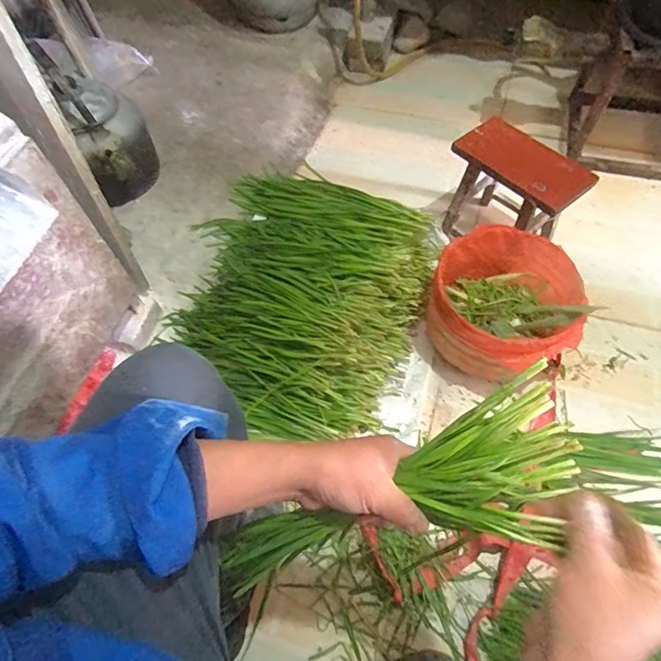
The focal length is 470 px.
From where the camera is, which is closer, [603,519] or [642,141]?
[603,519]

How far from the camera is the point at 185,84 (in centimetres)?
140.1

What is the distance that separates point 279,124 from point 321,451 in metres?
1.206

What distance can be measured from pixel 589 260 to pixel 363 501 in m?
0.981

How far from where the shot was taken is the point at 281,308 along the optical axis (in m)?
0.938

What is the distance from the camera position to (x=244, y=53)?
1.486 meters

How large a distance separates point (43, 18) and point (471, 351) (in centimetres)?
162.0

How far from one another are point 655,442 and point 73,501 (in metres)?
0.978

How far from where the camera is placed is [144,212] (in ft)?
3.911

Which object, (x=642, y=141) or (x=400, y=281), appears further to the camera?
(x=642, y=141)

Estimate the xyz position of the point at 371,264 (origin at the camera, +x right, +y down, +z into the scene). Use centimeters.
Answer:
(8.5, -13.7, 96.3)

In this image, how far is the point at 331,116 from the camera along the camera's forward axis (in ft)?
4.838

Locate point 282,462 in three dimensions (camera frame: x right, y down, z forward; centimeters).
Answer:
(-4.2, 11.6, 40.9)

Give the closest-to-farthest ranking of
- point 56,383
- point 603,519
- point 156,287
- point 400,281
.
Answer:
point 603,519, point 56,383, point 400,281, point 156,287

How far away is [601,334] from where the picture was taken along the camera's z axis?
102.5 centimetres

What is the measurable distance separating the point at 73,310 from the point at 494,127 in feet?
2.944

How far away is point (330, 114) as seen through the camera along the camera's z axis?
4.846 feet

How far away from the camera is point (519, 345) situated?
832mm

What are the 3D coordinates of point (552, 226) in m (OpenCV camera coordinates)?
(0.513, -0.240, 1.079)

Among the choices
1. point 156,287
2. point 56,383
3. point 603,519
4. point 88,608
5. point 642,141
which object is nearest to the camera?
point 603,519

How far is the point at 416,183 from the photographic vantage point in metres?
1.307

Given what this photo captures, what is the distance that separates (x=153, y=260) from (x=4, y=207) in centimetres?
54.3

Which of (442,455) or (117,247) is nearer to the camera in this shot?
(442,455)
